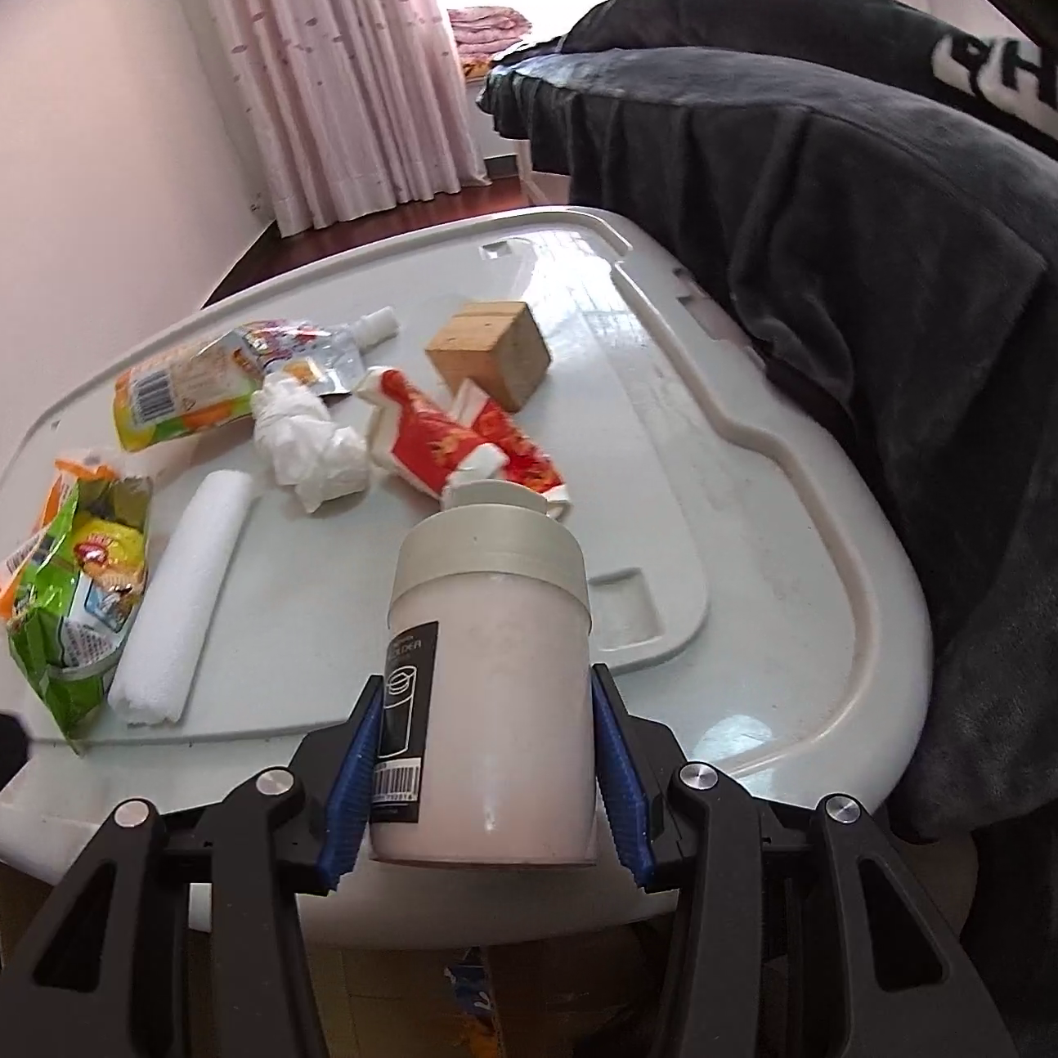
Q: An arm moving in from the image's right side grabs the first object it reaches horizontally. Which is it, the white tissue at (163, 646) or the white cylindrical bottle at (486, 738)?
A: the white cylindrical bottle
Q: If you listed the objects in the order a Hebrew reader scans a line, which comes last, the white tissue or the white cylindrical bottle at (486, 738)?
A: the white tissue
